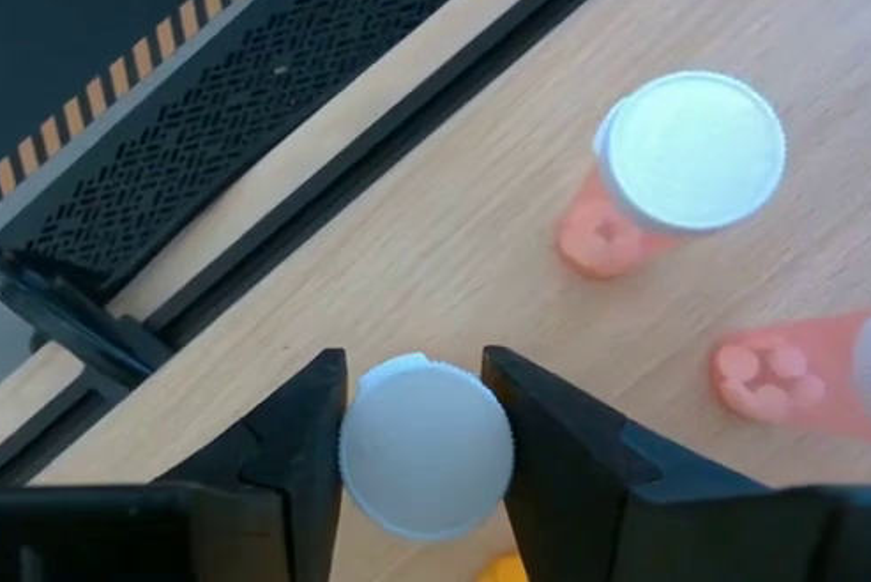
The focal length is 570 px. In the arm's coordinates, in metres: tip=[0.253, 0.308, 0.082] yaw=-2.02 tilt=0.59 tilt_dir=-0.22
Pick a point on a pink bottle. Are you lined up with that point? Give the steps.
Pink bottle: at (820, 374)
Where the gripper would land: (413, 374)
Error right in the picture: about 0.080 m
Error up in the picture: about 0.001 m
Picture right, in the arm's axes = (cos(yaw), sin(yaw)) = (cos(-2.02), sin(-2.02)) = (-0.434, -0.901)
Picture up, in the arm's axes = (-sin(yaw), cos(yaw)) = (0.901, -0.434)
Move = error right * picture right + error up * picture up = 0.080 * (-0.434, -0.901) + 0.001 * (0.901, -0.434) = (-0.034, -0.073) m
New position = tip + move = (0.253, 0.308) + (-0.034, -0.073) = (0.219, 0.235) m
Distance to move = sqrt((-0.034)^2 + (-0.073)^2) = 0.081 m
Lined up (within 0.02 m)? 0.081 >= 0.02, so no
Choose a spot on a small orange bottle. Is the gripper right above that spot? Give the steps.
Small orange bottle: at (691, 144)
Where the gripper would land: (413, 374)
Error right in the picture: about 0.046 m
Error up in the picture: about 0.034 m
Picture right, in the arm's axes = (cos(yaw), sin(yaw)) = (cos(-2.02), sin(-2.02)) = (-0.434, -0.901)
Picture up, in the arm's axes = (-sin(yaw), cos(yaw)) = (0.901, -0.434)
Move = error right * picture right + error up * picture up = 0.046 * (-0.434, -0.901) + 0.034 * (0.901, -0.434) = (0.011, -0.056) m
New position = tip + move = (0.253, 0.308) + (0.011, -0.056) = (0.264, 0.252) m
Distance to move = sqrt(0.011^2 + (-0.056)^2) = 0.057 m
Lined up (within 0.02 m)? 0.057 >= 0.02, so no
